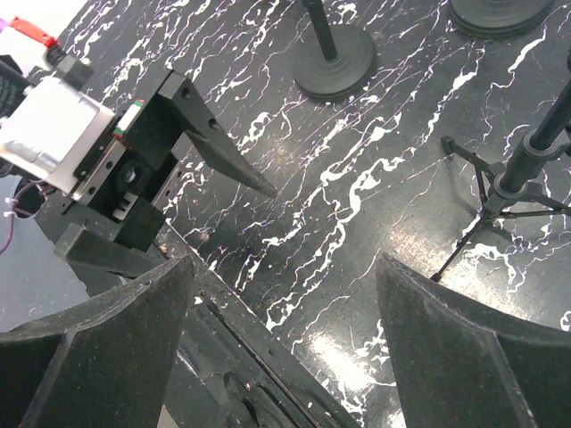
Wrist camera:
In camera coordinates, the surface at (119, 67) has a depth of 0.61 meters.
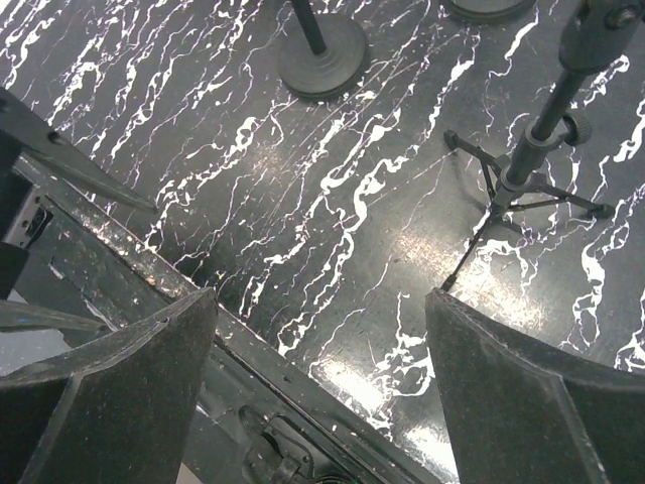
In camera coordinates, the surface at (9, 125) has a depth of 0.23 meters.
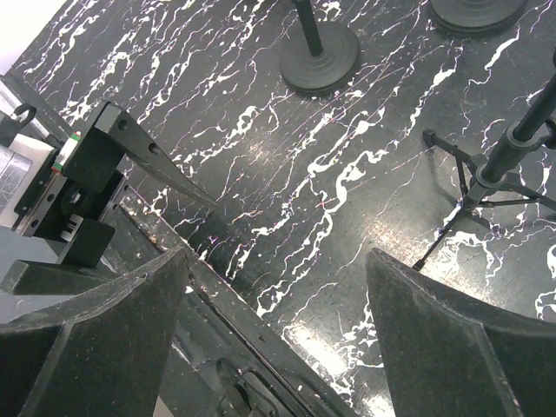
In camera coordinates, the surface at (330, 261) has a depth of 0.39 meters.
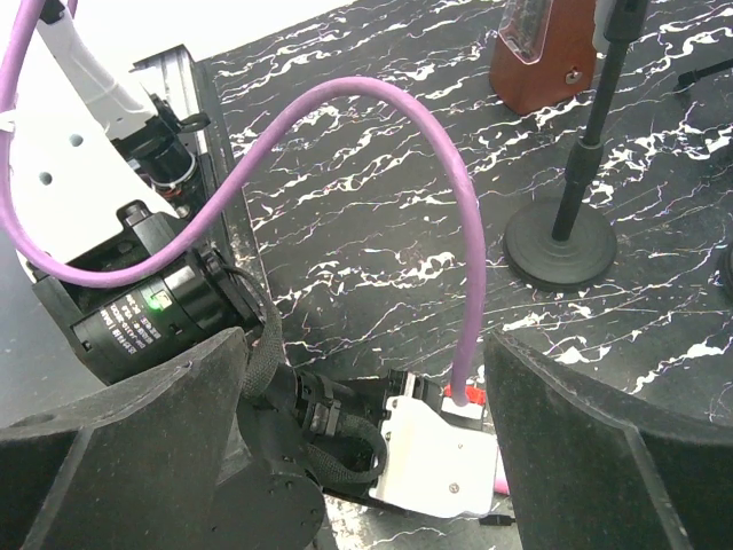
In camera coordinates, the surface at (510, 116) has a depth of 0.56 meters.
